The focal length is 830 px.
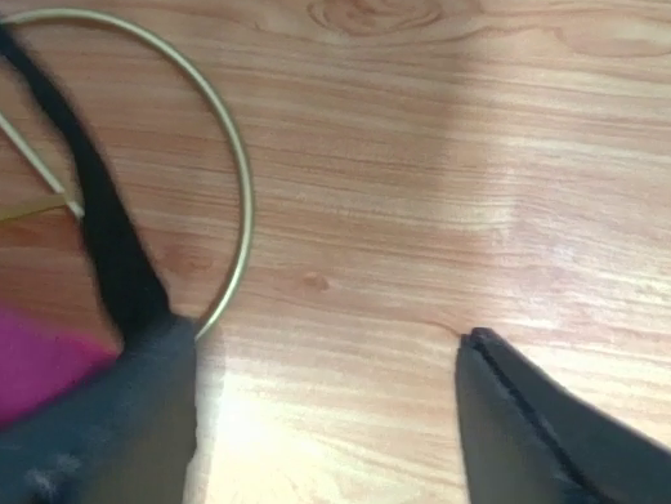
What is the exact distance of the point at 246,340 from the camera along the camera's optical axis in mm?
320

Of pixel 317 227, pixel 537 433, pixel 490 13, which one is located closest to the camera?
pixel 537 433

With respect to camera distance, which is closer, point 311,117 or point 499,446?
point 499,446

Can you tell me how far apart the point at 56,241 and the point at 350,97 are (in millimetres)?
129

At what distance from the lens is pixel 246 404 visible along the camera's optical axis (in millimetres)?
325

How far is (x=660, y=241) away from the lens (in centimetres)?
28.9

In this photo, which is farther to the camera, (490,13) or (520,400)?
(490,13)

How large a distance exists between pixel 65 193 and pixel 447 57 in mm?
153

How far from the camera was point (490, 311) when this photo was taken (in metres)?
0.303

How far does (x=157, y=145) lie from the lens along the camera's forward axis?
1.019 feet

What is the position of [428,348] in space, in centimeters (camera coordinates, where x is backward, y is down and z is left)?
(-31.0, 3.6, -3.4)

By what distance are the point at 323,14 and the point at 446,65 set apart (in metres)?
0.047

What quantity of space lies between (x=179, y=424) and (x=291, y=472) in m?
0.211

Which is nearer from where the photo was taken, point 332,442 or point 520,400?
point 520,400

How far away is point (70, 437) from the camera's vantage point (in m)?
0.091

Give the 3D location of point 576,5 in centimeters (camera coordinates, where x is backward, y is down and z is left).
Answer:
(-27.8, -8.3, -8.1)

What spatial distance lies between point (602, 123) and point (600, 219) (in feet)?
0.110

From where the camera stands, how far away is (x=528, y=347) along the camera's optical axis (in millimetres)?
303

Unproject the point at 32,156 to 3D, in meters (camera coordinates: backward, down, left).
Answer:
(-0.319, -0.037, 0.117)

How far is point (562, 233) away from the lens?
294 millimetres

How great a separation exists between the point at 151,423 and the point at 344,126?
20.6 cm

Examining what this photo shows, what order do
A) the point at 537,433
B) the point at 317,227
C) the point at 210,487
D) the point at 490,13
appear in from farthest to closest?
1. the point at 210,487
2. the point at 317,227
3. the point at 490,13
4. the point at 537,433

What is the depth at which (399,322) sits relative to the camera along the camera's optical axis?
1.015ft
